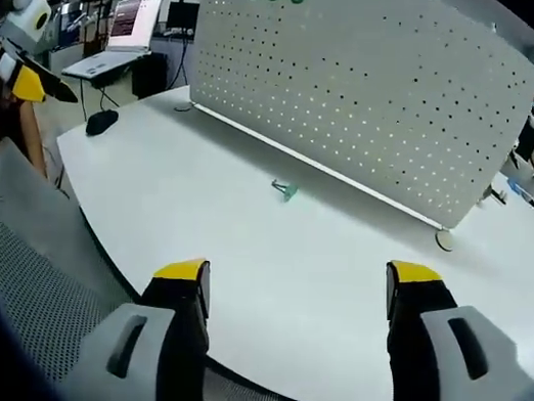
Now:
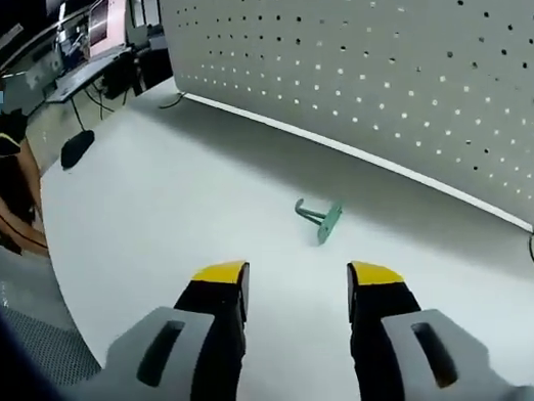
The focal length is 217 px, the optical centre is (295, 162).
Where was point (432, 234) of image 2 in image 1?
[352, 211]
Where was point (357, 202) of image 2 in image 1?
[307, 186]
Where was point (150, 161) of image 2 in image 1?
[173, 144]
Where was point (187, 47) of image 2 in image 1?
[209, 71]
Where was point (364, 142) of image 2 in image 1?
[316, 155]
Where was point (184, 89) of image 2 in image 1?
[196, 100]
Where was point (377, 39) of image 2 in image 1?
[331, 96]
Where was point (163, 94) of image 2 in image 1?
[177, 100]
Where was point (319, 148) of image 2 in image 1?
[288, 156]
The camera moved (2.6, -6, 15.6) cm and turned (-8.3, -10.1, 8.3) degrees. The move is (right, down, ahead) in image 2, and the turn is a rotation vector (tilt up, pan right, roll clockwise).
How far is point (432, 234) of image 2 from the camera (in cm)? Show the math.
Match in image 1: (352, 211)
Lens distortion: too large to triangulate
Estimated depth ≈ 18.1 cm
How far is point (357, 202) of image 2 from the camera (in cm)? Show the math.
Match in image 1: (307, 186)
Lens distortion: small
Corrected for the turn = (307, 186) rotated by (8.3, 10.1, -8.3) degrees = (347, 150)
Shift in y = 150 − 202 = -52 px
Pixels from centre = 150 − 162 = -12 px
Depth = (focal length × move down − pixels from centre × move ahead) ÷ shift = (217 × (-6) − (-12) × 15.6) ÷ (-52) = (-1302 − (-187.2)) ÷ (-52) = -1114.8 ÷ (-52) = 21.4 cm
